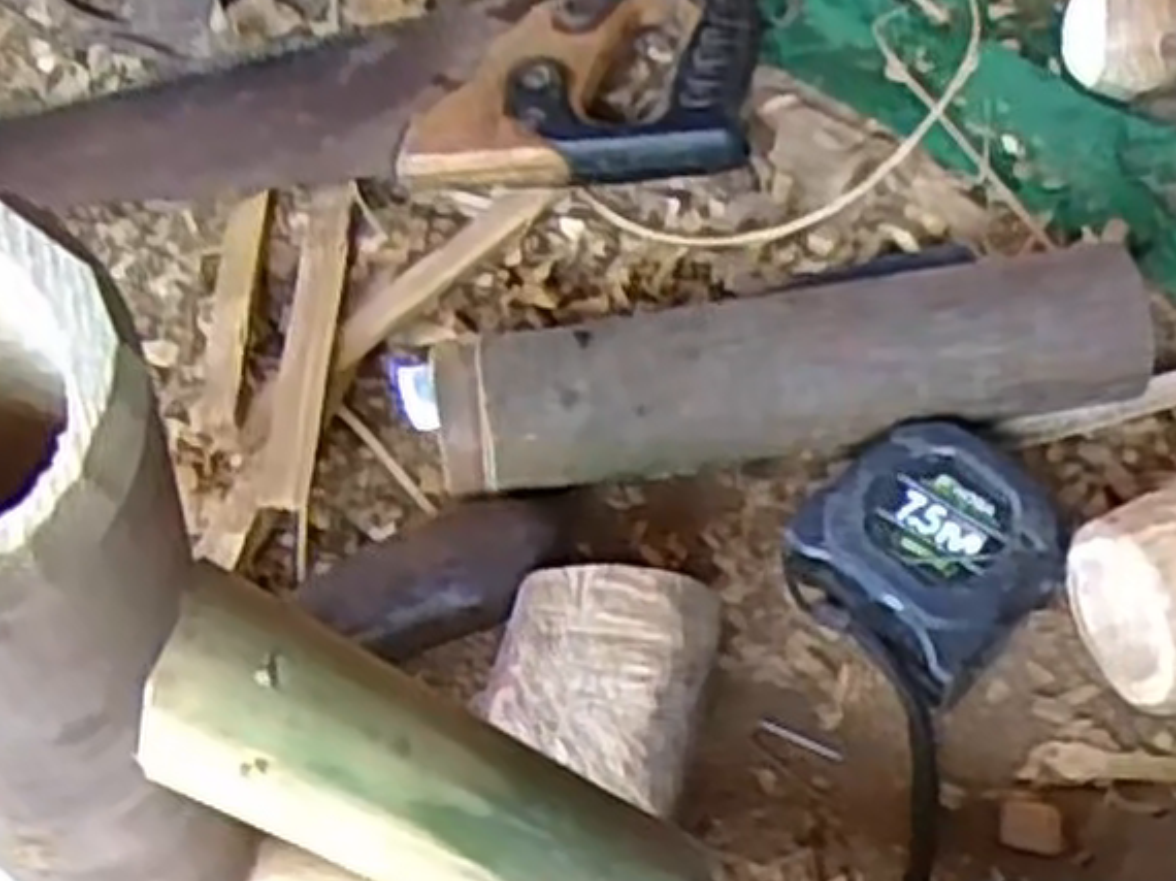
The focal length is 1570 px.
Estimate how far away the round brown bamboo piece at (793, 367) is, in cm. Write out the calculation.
Opposite edges: (436, 427), (1150, 317)
Actual size: about 27.1 cm
Apparent size = sqrt((1150 - 436)^2 + (427 - 317)^2) = 722 px
Depth = focal length * actual size / apparent size = 1570 * 27.1 / 722 = 58.9 cm
